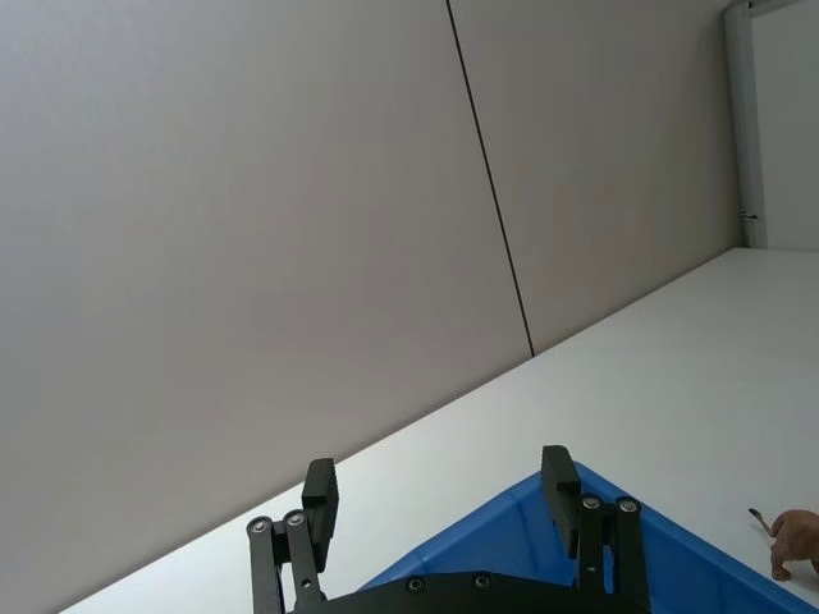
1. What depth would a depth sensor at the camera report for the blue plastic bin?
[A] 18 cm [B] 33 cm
[B] 33 cm
